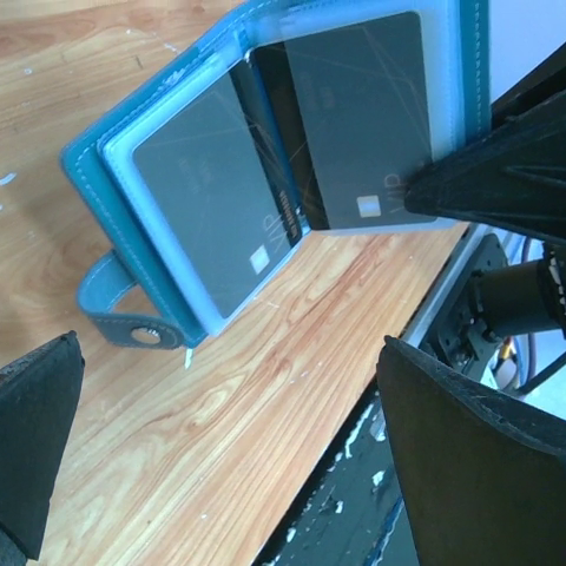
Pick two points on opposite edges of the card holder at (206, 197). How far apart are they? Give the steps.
Real size: about 13.2 cm
Opposite edges: (105, 230), (485, 45)
Apparent size = sqrt((485 - 105)^2 + (230 - 45)^2) = 423 px
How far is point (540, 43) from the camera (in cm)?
56.8
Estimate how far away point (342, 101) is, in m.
0.176
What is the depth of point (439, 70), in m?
0.160
